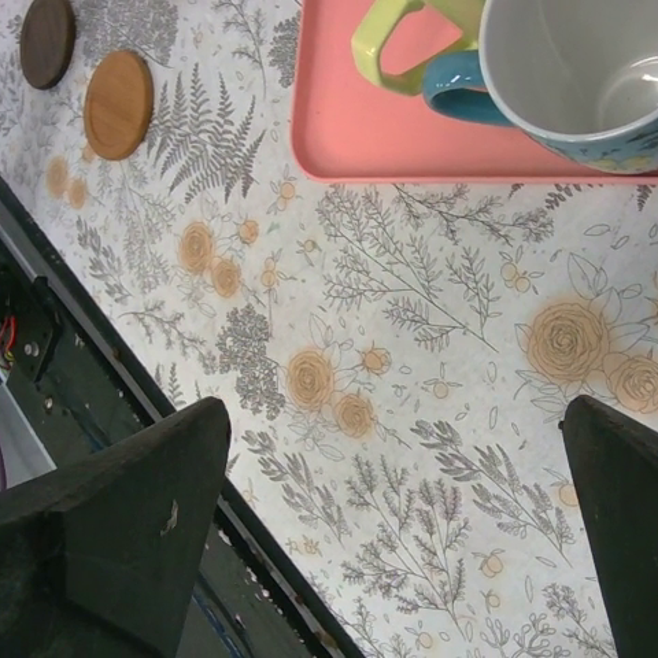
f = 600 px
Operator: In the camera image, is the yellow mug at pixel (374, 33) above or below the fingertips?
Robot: The yellow mug at pixel (374, 33) appears above the fingertips in the camera image.
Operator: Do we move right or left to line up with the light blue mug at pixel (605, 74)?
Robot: The light blue mug at pixel (605, 74) lies to the gripper's right.
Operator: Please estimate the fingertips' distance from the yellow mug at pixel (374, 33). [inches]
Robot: The yellow mug at pixel (374, 33) sits 6.5in from the gripper's fingertips.
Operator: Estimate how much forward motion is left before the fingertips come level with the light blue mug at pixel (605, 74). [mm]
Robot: In the pointing direction, the distance still to close between the jaws and the light blue mug at pixel (605, 74) is 185mm.
